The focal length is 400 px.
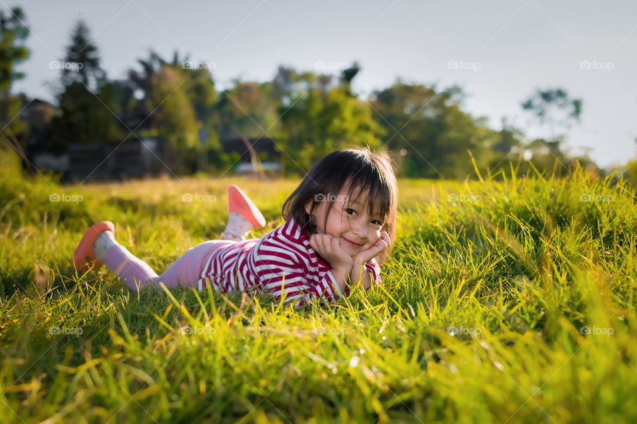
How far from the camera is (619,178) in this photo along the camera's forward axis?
3143 mm

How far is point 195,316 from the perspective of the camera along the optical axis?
1.96 metres

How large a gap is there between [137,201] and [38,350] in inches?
229

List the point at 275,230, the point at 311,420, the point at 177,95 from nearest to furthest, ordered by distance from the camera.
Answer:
the point at 311,420 < the point at 275,230 < the point at 177,95

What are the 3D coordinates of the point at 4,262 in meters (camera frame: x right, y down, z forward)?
(-2.54, 0.41, 3.21)

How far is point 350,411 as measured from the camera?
124 centimetres

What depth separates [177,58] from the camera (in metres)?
37.8

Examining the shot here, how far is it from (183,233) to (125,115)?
32.0 metres

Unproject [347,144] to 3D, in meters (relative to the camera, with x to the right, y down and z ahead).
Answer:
(0.24, -0.56, 3.33)

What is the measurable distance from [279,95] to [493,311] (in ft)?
151

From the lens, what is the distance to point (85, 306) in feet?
6.89

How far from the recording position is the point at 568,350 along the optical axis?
1.25 m

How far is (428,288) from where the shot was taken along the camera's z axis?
7.20 feet

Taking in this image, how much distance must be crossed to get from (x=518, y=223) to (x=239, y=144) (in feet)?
82.7

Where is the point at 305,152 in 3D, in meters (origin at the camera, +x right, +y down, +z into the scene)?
(-0.85, -3.91, 26.05)

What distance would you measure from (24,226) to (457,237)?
15.0 feet

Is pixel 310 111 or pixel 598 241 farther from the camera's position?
pixel 310 111

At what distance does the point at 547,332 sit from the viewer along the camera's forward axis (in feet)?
5.27

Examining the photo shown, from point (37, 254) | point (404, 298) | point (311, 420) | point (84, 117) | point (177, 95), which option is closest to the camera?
point (311, 420)

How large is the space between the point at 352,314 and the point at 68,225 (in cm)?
480

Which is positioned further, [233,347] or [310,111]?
[310,111]

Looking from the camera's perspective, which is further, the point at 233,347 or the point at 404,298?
the point at 404,298

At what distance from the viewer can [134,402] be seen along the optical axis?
1.21 metres
